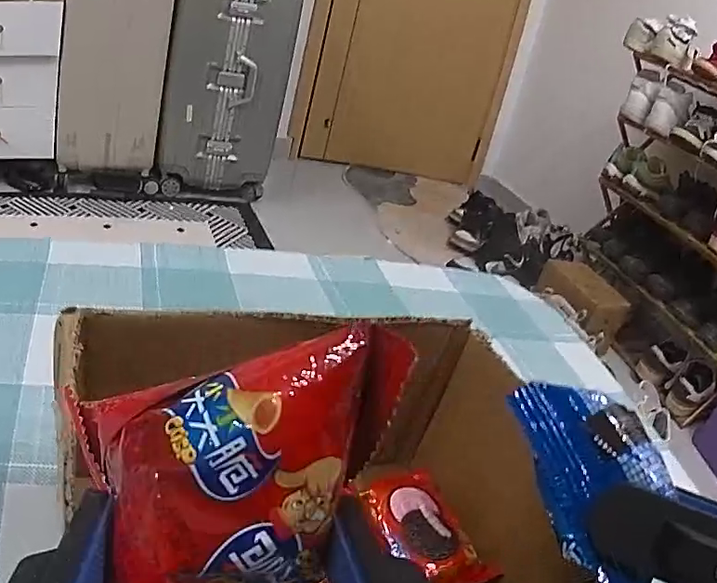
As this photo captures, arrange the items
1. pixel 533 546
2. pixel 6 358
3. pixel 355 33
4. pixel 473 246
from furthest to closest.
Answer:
pixel 355 33
pixel 473 246
pixel 6 358
pixel 533 546

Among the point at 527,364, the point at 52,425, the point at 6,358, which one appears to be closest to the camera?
the point at 52,425

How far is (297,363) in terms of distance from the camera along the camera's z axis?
10.3 cm

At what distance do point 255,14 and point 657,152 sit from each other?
1.348 meters

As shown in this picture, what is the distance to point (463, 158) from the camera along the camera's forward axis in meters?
2.697

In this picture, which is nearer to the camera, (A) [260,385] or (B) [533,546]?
(A) [260,385]

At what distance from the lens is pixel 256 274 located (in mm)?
481

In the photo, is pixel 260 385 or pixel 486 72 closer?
pixel 260 385

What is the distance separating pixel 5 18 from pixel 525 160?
2149 mm

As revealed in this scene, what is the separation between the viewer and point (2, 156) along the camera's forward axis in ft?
4.675

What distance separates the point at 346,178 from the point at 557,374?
6.211 ft

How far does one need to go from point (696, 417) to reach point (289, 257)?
1546mm

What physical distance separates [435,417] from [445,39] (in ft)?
7.763

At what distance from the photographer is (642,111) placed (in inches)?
61.59

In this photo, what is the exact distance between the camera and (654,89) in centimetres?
153.8

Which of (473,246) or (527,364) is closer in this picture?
(527,364)

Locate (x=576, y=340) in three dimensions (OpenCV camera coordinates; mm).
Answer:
(232, 45, 572)

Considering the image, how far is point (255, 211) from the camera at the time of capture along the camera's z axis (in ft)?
5.808

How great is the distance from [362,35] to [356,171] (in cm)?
58.1

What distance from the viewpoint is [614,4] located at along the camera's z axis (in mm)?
1970

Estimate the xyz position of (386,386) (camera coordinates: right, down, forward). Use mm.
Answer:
(6, 18, 109)

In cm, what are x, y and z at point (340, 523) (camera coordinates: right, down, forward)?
(-0.2, 4.5, 10.6)

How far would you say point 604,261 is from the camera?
176.4 centimetres
